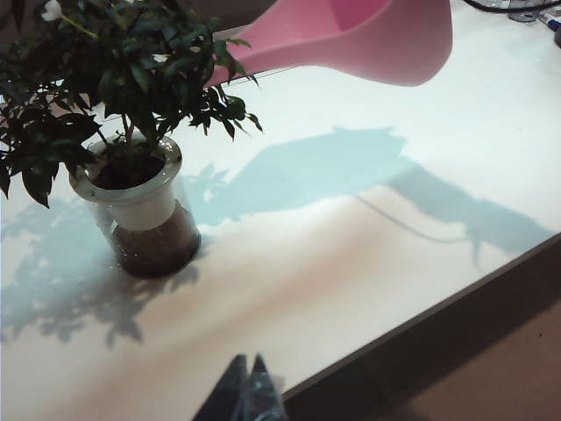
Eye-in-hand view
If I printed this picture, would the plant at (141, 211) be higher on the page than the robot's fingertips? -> yes
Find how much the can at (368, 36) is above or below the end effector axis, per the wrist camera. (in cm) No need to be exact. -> up: 4
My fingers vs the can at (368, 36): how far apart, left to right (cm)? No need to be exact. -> right: 8
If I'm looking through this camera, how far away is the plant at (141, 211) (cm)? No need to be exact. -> 41
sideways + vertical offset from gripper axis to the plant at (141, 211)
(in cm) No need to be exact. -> left: 14, then down: 12
